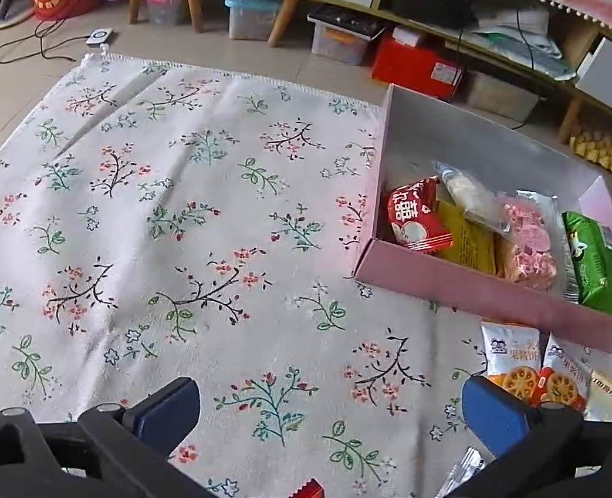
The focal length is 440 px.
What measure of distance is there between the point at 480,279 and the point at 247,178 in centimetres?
18.3

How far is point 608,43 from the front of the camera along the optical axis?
0.770 meters

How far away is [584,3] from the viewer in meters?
0.764

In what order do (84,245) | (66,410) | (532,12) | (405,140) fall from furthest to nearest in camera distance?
(532,12)
(405,140)
(84,245)
(66,410)

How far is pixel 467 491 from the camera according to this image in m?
0.060

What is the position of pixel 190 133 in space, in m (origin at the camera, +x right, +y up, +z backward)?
(-0.096, 0.097, -0.346)

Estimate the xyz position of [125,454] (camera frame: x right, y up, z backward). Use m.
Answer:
(-0.036, -0.039, -0.073)

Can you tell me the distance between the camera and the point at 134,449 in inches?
2.97

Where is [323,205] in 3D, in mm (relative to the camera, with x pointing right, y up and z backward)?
(13, 33, -325)

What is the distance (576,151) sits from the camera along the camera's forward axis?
1067 mm

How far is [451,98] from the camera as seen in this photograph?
1.055 m

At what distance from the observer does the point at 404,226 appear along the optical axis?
10.53 inches

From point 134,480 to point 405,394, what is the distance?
8.13 inches

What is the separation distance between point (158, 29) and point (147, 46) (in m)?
0.103

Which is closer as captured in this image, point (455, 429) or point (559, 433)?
point (559, 433)

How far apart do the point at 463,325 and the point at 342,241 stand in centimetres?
10.4

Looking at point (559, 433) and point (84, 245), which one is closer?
point (559, 433)

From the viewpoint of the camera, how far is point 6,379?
0.205 meters

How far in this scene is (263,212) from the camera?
0.310 metres

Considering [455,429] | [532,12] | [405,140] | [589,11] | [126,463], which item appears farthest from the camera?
[532,12]

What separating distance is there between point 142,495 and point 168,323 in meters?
0.192

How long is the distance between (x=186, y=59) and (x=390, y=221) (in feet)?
3.027

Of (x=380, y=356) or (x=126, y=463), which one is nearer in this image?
(x=126, y=463)
